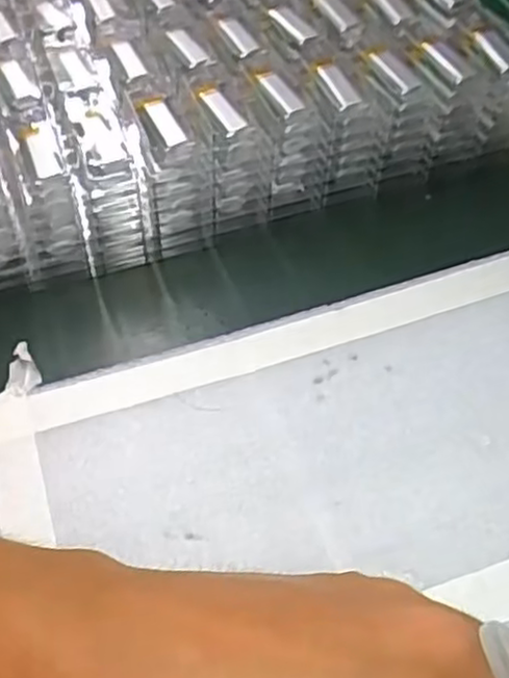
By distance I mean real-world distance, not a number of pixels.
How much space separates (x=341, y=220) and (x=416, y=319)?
87mm

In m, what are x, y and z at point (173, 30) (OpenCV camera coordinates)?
(-0.045, -0.169, 0.418)

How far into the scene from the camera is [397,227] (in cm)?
41.3

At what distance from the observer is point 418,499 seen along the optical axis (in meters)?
0.287

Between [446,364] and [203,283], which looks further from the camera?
[203,283]

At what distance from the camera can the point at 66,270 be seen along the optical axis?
14.69 inches

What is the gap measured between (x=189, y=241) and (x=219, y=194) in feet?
0.095

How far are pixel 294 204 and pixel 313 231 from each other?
0.062ft

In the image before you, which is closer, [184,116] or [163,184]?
[163,184]

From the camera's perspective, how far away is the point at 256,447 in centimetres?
29.9

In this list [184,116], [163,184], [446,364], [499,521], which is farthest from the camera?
[184,116]

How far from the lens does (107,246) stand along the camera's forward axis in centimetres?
37.4

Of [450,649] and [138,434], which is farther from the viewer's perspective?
[138,434]

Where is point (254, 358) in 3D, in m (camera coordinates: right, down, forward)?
(0.000, 0.009, 0.330)

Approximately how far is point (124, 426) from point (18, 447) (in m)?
0.044

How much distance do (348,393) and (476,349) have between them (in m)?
0.061

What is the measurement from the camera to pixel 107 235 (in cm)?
37.0

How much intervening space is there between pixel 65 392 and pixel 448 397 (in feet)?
0.536

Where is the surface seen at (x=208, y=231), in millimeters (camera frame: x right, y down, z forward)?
(-24, -56, 389)

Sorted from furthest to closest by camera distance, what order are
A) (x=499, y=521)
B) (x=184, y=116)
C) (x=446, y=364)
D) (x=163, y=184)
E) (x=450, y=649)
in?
(x=184, y=116) > (x=163, y=184) > (x=446, y=364) > (x=499, y=521) > (x=450, y=649)

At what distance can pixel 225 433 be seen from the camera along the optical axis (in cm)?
30.4

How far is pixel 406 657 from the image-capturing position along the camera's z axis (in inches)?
6.25

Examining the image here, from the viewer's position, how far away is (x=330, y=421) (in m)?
0.310
